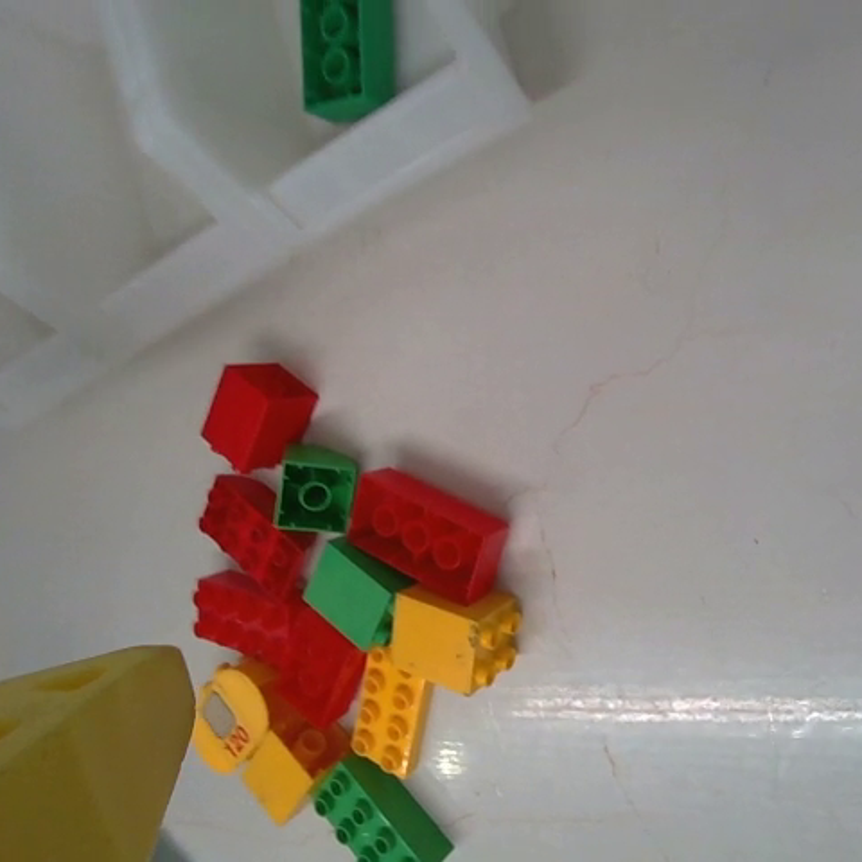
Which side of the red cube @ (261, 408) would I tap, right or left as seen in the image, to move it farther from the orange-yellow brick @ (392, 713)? right
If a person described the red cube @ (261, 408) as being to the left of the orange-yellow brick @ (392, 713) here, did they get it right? yes
